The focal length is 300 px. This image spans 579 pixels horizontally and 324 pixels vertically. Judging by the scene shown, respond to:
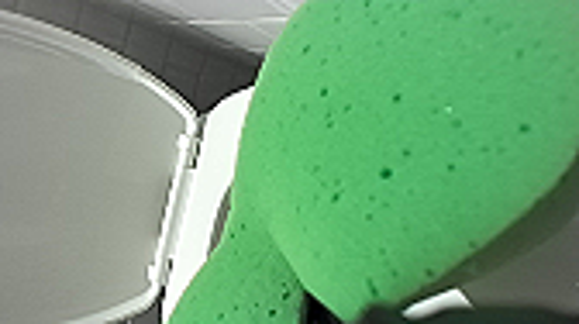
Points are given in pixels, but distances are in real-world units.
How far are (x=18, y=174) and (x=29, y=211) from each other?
4.6cm

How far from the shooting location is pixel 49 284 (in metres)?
0.36

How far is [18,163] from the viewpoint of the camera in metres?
0.34

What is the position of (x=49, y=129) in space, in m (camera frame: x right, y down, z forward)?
(-0.268, -0.041, 0.346)

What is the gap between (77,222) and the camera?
14.76 inches

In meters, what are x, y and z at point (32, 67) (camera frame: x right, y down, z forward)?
(-0.272, -0.107, 0.327)

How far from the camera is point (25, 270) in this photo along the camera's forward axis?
1.158 feet

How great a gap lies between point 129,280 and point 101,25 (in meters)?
0.50

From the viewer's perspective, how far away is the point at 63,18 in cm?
56.2

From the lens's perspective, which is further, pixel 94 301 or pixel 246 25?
pixel 94 301

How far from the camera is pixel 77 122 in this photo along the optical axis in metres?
0.36

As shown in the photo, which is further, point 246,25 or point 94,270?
point 94,270

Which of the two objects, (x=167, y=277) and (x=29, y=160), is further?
(x=167, y=277)

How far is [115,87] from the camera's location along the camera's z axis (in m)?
0.37

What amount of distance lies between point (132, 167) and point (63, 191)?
0.08m

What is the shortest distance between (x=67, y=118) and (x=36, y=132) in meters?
0.04

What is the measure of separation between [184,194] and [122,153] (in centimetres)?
9.4

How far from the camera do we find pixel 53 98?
0.34 metres

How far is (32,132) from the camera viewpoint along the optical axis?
0.34m

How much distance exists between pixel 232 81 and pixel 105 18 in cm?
29.8

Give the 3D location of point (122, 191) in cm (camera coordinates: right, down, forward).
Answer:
(-20.7, 3.5, 39.1)
